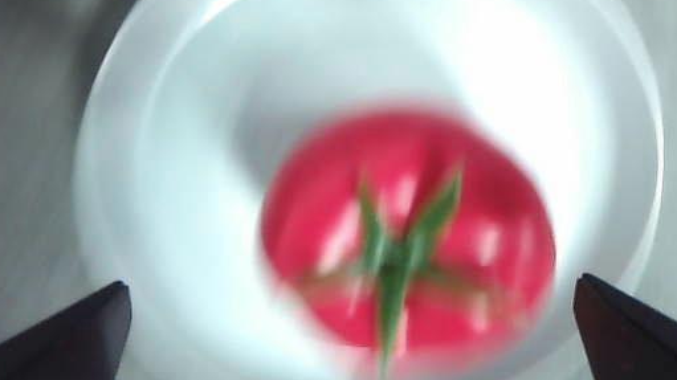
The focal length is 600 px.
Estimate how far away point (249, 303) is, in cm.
21.5
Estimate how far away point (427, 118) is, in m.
0.162
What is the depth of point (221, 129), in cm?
20.1
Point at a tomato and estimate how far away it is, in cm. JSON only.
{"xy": [408, 235], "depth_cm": 15.2}
